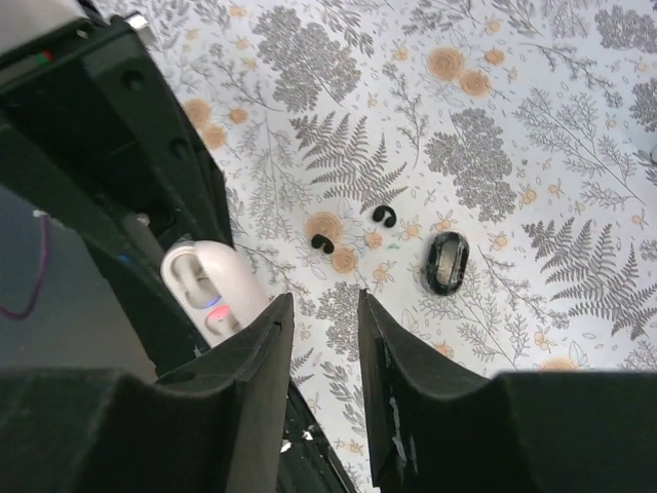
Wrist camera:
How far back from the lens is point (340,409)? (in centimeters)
42.7 centimetres
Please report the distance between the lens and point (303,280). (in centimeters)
44.9 centimetres
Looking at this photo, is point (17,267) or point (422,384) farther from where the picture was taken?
Point (17,267)
